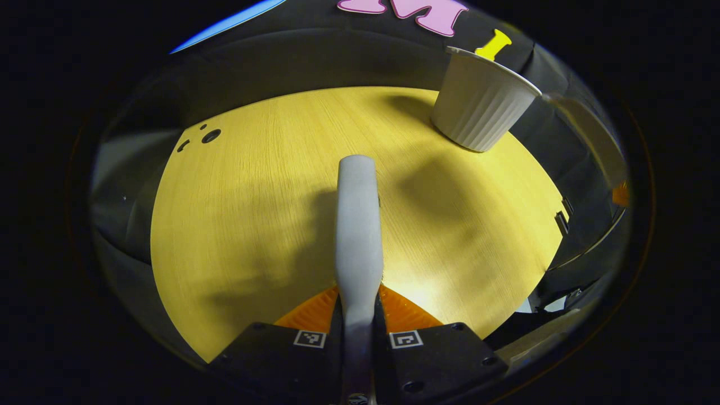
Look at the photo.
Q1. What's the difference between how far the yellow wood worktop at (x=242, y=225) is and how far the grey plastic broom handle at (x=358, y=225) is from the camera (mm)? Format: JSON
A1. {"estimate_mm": 84}

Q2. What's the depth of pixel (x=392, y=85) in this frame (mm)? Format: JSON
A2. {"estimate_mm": 423}

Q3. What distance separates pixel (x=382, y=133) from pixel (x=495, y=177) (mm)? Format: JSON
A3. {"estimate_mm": 266}

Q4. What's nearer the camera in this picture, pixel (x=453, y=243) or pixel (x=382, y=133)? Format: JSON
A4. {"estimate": "pixel (x=453, y=243)"}

